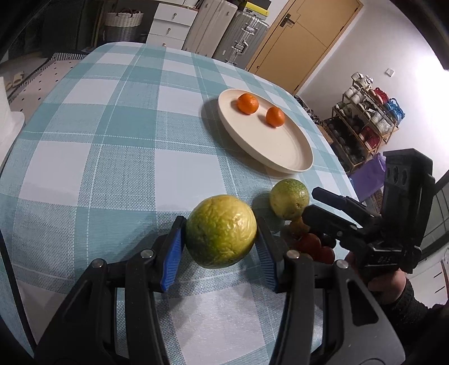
Input: Point to a large yellow-green fruit.
Output: (221,230)
Input: Point to the wooden door, then give the depth in meters.
Output: (297,42), 1.911 metres
